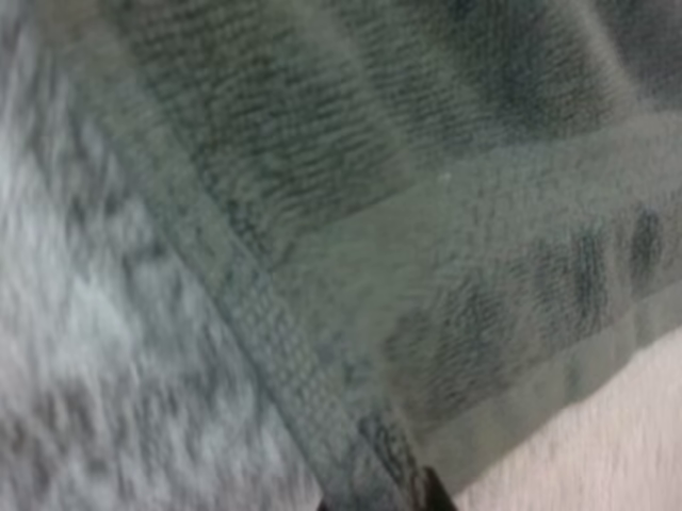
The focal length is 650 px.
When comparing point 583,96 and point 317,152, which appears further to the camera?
point 583,96

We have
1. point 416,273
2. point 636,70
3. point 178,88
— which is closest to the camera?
point 178,88

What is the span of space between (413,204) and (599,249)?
0.171 ft

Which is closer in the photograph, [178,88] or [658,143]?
[178,88]

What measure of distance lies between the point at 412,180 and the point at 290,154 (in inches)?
1.00

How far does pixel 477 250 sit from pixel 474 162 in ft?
0.057

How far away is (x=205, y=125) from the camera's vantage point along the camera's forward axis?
9.5cm

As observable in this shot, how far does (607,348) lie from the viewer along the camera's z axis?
157mm

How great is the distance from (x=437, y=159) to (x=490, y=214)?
1.6 centimetres

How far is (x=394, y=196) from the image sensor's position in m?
0.116

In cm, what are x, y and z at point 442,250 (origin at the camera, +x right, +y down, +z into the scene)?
(1.6, -0.3, 12.0)

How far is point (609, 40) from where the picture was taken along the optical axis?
0.455ft

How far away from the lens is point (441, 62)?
0.398 feet

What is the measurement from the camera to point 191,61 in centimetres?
9.3

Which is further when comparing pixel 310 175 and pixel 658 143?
pixel 658 143

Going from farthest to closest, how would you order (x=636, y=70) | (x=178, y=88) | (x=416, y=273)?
(x=636, y=70) → (x=416, y=273) → (x=178, y=88)

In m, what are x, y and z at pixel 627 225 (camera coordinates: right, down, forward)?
(0.063, -0.010, 0.151)

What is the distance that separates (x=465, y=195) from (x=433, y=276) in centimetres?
1.8

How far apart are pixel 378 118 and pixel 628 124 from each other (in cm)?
6.9

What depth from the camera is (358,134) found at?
110 mm

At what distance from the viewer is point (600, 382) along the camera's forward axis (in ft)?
0.516

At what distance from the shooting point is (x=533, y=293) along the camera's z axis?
135 mm

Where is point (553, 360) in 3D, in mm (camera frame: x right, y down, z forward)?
(44, 21, 144)
